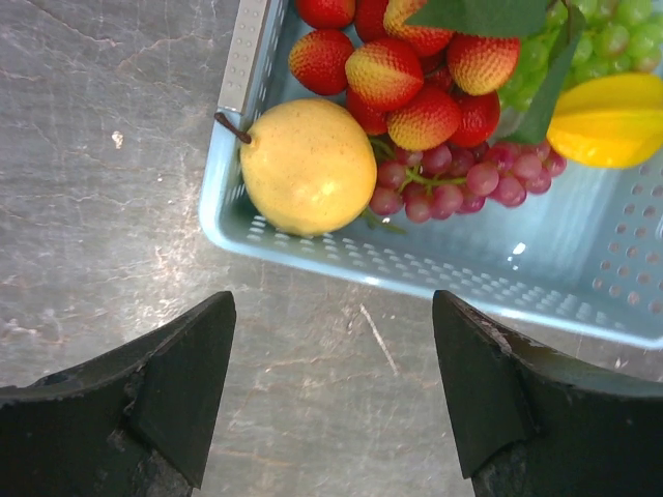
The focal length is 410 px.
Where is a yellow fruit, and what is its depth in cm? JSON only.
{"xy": [309, 170], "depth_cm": 20.2}
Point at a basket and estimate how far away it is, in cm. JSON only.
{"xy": [570, 261], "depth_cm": 31.8}
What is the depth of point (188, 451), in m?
0.10
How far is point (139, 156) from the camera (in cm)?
26.2
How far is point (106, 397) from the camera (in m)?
0.07
